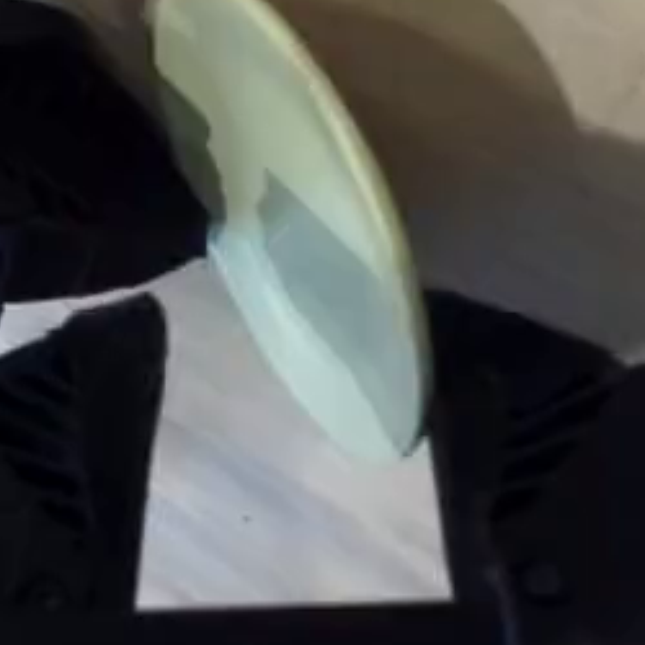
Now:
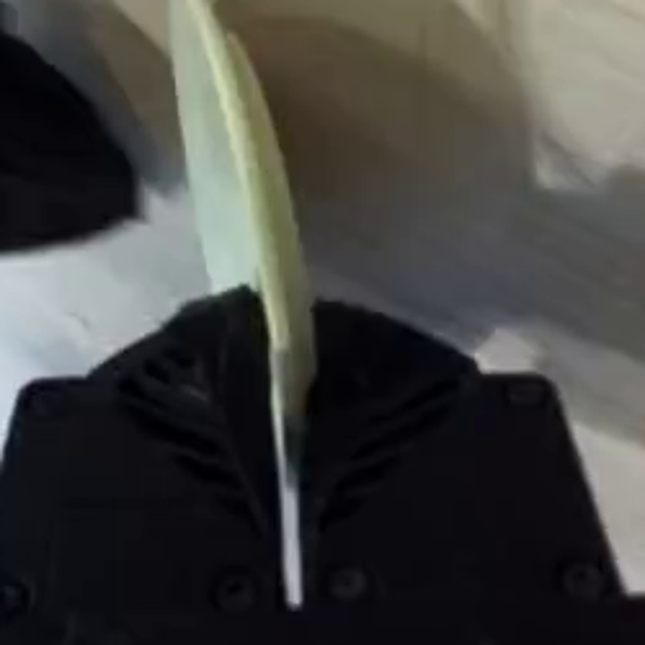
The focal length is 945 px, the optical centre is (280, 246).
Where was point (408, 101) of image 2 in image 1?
[385, 60]
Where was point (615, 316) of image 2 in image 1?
[602, 277]
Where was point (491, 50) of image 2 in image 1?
[468, 4]
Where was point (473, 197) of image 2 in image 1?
[454, 158]
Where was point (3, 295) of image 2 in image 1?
out of view
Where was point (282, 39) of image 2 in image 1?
hidden
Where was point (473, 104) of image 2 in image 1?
[451, 61]
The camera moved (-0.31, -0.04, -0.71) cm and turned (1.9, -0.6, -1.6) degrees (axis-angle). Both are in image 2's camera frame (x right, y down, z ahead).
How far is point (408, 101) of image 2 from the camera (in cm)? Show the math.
In image 1: (385, 60)
Lens distortion: small
With the camera's turn undone = (385, 60) rotated by (-1.9, 0.6, 1.6) degrees = (399, 95)
Disparity in x = 399 - 408 = -9 px, too small to triangulate
Estimated depth: about 21.5 cm
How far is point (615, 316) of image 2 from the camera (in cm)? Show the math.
In image 1: (602, 277)
Lens distortion: small
With the camera's turn undone = (602, 277) rotated by (-1.9, 0.6, 1.6) degrees = (612, 318)
Disparity in x = 612 - 615 = -3 px, too small to triangulate
Estimated depth: about 20.8 cm
